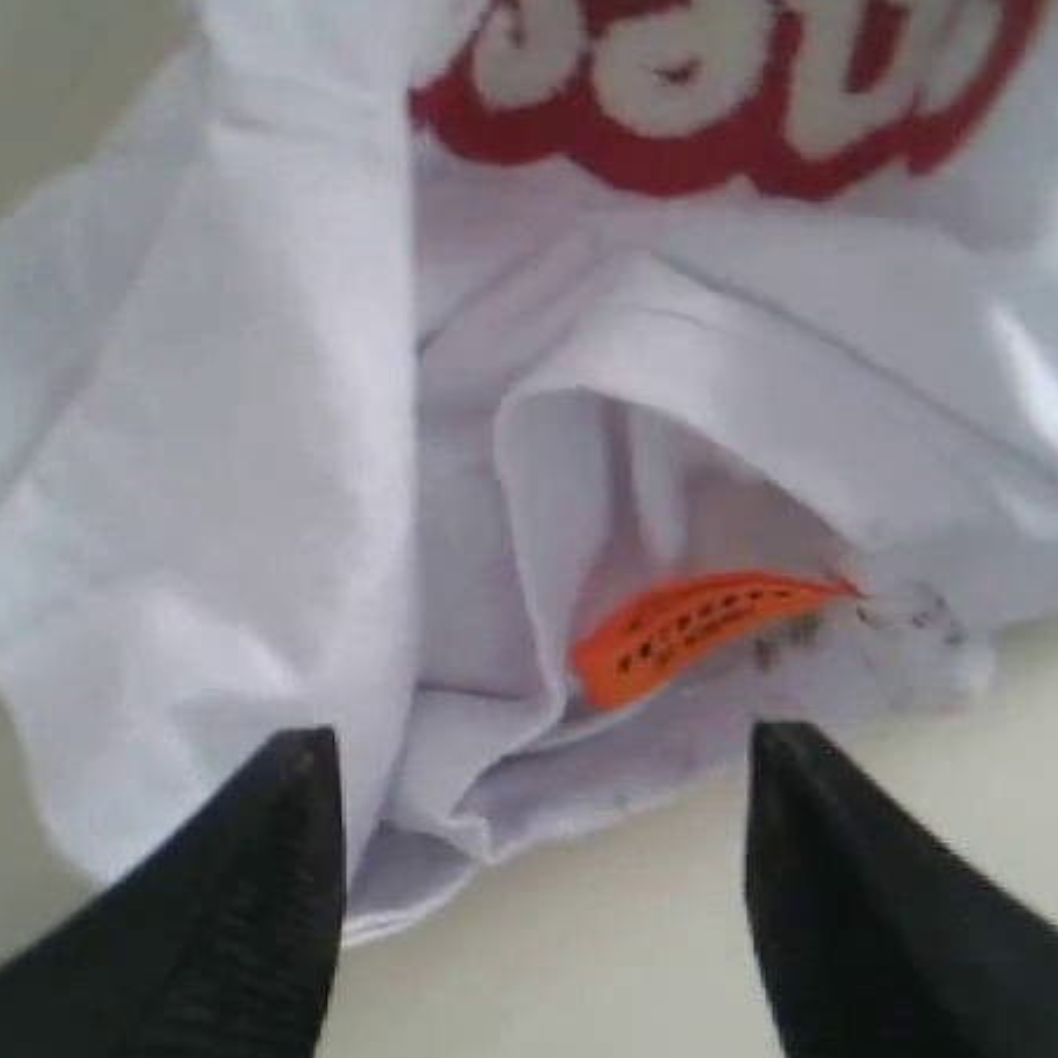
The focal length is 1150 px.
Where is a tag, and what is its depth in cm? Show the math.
Position in the image: (703, 628)
Opposite edges: (577, 675), (791, 575)
Size in the image = √((791 − 577)² + (675 − 575)²) = 236 px
Actual size ≈ 4.6 cm
Depth = focal length × actual size / size in the image = 1150 × 4.6 / 236 = 22.4 cm
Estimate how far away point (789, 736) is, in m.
0.112
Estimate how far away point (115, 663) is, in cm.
17.8
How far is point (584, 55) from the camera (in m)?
0.233
